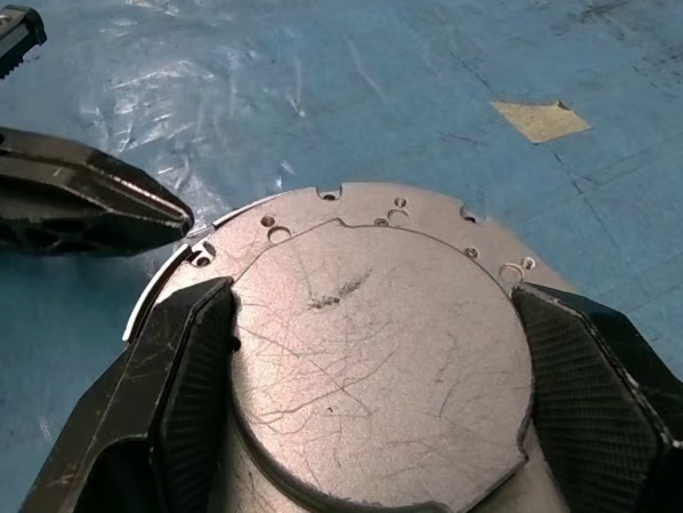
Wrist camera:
[request] What's the camera depth reading for pixel column 84, row 47?
[reply] 23.8 centimetres
[request] What's the camera depth reading for pixel column 223, row 241?
[reply] 11.4 centimetres
[request] What's the camera depth reading for pixel column 433, row 364?
[reply] 9.2 centimetres
